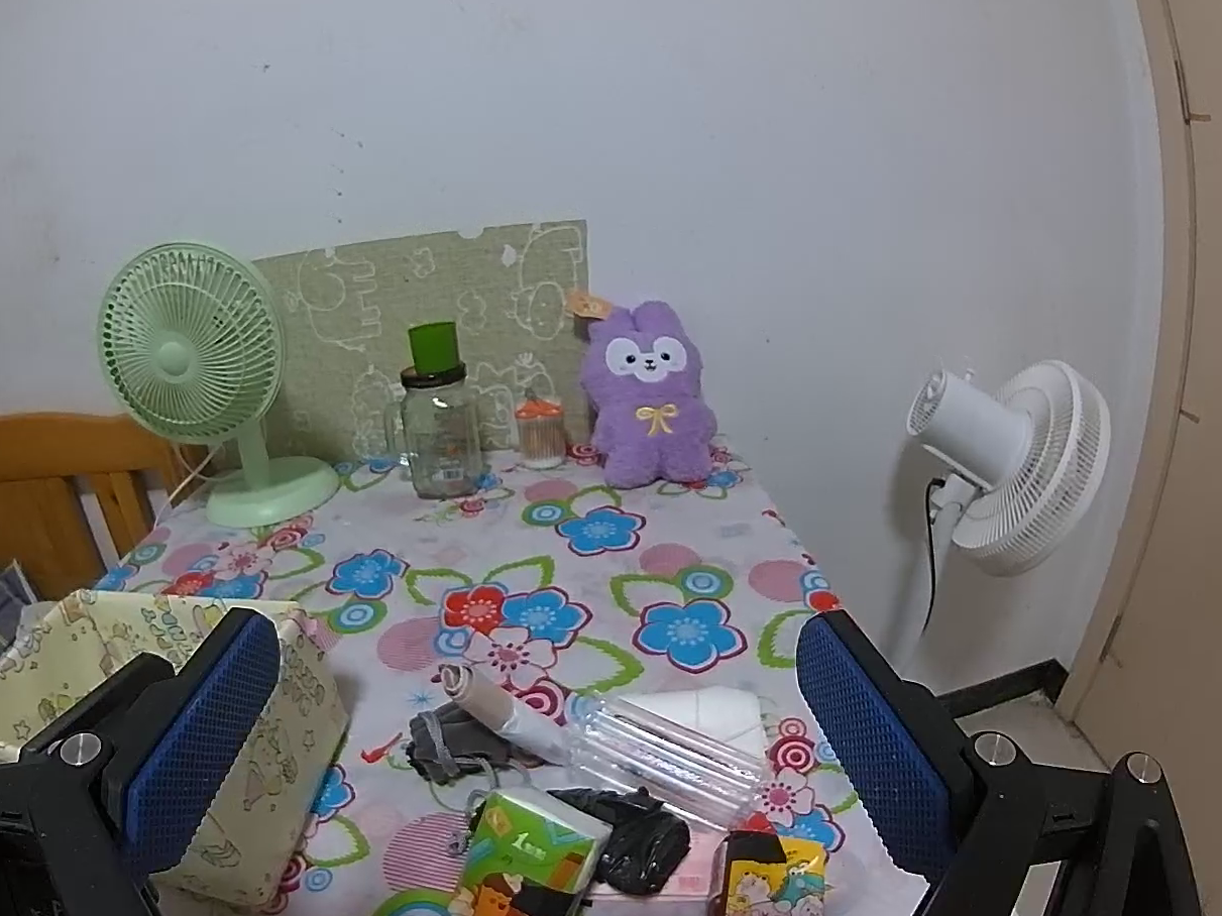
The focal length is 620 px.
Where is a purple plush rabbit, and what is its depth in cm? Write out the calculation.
Position in the image: (641, 367)
Endpoints: (594, 404), (700, 386)
Span in pixels = √((700 − 594)² + (404 − 386)²) = 108 px
Real span ≈ 12.0 cm
Distance = focal length × real span / span in pixels = 620 × 12.0 / 108 = 68.9 cm
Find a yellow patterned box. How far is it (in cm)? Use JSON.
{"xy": [248, 836], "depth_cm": 22.2}
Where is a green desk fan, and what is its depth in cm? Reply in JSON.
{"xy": [192, 344], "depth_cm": 53.9}
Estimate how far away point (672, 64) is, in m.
0.65
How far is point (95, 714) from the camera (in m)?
0.10
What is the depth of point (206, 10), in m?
0.61
